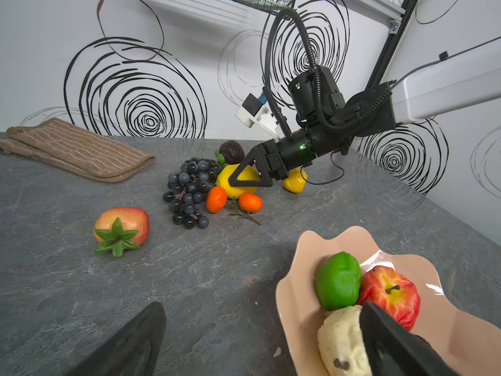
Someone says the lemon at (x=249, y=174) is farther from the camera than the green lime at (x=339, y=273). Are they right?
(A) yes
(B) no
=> A
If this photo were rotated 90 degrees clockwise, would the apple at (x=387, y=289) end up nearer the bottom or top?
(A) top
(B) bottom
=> B
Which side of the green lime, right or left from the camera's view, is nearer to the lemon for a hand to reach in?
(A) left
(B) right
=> A
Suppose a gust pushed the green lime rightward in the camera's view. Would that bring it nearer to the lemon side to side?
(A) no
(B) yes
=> A
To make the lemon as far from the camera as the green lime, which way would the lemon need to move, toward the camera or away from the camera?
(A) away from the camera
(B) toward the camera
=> B
